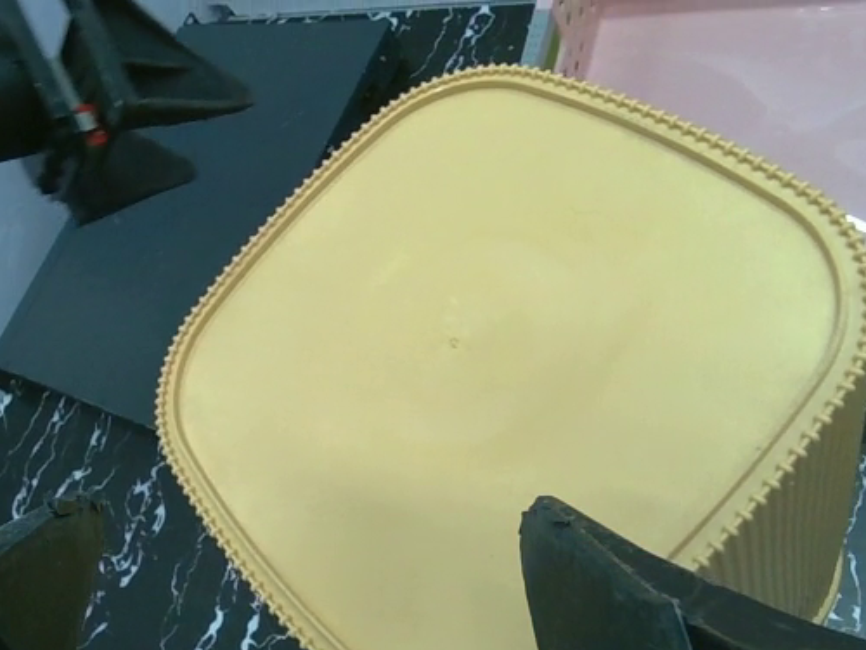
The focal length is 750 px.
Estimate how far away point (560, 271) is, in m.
0.238
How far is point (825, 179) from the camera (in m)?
0.458
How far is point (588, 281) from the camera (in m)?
0.232
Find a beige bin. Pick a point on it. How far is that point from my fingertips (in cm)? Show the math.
Where the fingertips would meet: pixel (304, 513), depth ≈ 14.9 cm
Beige bin: pixel (544, 304), depth ≈ 23.6 cm
Ahead = object depth - fingertip depth = 23.6 - 14.9 = 8.7 cm
Right of the fingertips ≈ 7.1 cm
Down from the fingertips ≈ -5.5 cm
Distance = sqrt(ahead^2 + right^2 + down^2) = sqrt(8.7^2 + 7.1^2 + (-5.5)^2) = 12.5 cm
